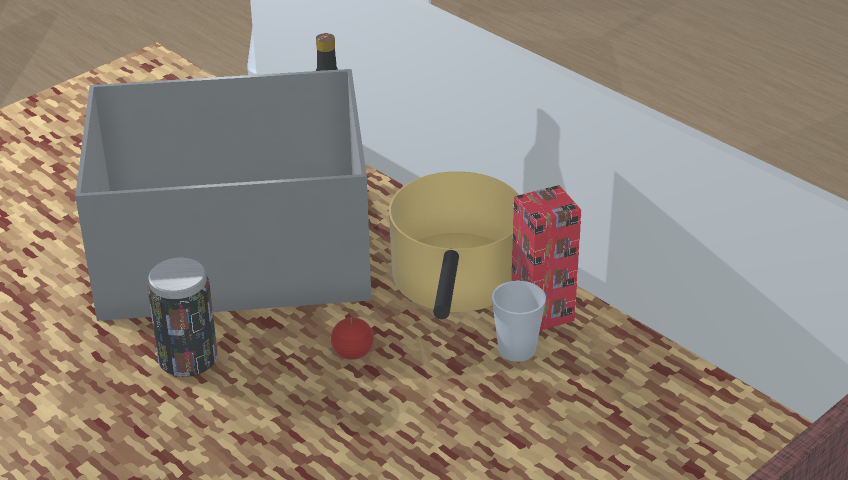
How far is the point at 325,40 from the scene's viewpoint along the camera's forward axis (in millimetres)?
2428

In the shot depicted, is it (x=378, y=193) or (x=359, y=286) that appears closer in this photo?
(x=359, y=286)

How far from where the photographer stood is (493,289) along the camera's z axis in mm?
2237

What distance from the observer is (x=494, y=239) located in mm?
2376

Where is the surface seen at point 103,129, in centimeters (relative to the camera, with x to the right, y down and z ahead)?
(-49.7, -17.1, 238.5)

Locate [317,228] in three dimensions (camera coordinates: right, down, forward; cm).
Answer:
(-15.1, -1.6, 218.0)

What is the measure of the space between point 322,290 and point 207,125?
35.2cm

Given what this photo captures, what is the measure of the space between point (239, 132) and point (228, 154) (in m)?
0.045

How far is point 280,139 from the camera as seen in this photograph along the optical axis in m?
2.431

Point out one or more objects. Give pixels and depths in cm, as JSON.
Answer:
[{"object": "jar", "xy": [182, 317], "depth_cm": 206.4}, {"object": "pot", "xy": [456, 225], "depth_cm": 238.7}]

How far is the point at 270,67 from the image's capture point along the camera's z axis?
3.093 m

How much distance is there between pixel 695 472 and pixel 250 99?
2.958ft

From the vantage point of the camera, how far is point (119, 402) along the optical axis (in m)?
2.092

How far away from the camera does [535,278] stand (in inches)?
84.44

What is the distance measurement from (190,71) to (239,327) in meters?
0.753

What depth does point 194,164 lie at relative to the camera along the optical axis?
244.1 centimetres

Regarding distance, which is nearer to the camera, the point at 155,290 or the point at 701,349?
the point at 155,290

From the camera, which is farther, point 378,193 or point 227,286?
point 378,193
